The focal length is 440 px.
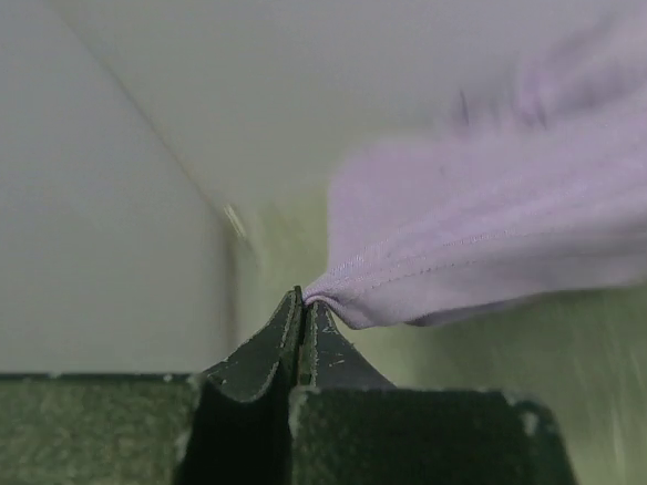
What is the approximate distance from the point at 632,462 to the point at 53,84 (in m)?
0.49

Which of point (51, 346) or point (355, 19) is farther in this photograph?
point (355, 19)

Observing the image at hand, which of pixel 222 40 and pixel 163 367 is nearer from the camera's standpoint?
pixel 163 367

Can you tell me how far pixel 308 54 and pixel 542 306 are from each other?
0.31 m

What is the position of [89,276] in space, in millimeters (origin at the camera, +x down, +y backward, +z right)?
(23, -295, -160)

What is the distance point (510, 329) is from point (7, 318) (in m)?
0.36

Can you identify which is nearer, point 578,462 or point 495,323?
point 578,462

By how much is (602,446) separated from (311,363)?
320 mm

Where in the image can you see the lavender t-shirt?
[493,245]

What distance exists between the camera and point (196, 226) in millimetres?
476

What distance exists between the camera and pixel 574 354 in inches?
13.38

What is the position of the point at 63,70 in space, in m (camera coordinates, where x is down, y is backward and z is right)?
(-0.130, -0.327, -0.196)

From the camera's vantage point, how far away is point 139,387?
0.03 meters

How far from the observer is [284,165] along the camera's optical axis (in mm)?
508

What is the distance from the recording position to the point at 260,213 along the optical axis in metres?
0.52

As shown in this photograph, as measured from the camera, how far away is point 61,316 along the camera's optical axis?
0.859 feet

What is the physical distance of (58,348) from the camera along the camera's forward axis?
0.25m

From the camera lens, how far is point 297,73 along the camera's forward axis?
16.41 inches
